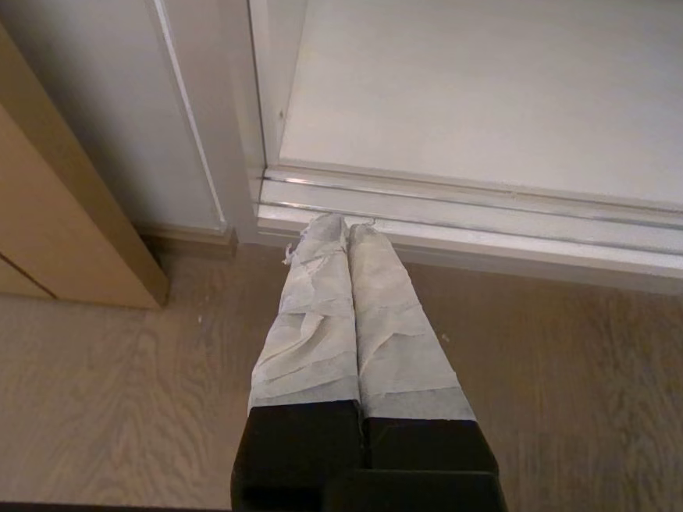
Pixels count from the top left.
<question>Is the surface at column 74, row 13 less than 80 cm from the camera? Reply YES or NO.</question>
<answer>YES</answer>
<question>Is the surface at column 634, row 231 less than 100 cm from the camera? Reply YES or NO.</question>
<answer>YES</answer>
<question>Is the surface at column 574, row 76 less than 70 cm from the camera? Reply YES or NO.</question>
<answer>NO</answer>
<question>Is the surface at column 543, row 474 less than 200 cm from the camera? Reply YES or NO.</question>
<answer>YES</answer>
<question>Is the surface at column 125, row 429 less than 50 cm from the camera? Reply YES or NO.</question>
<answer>NO</answer>
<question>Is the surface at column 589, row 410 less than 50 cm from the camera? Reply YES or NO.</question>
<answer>NO</answer>
